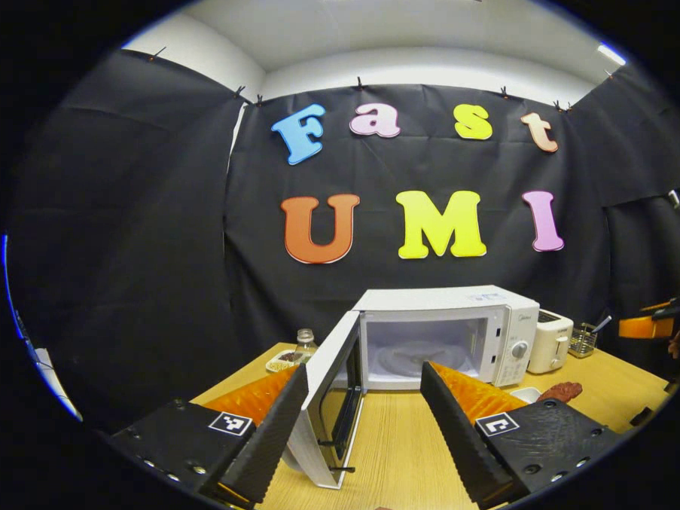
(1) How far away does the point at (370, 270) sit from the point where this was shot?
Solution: 33.4 in
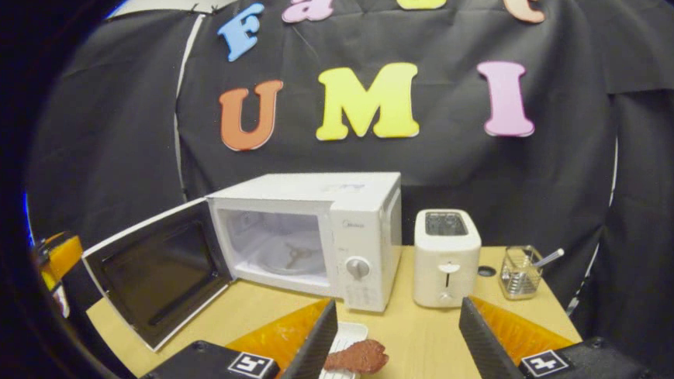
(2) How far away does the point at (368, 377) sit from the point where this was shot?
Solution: 10.8 in
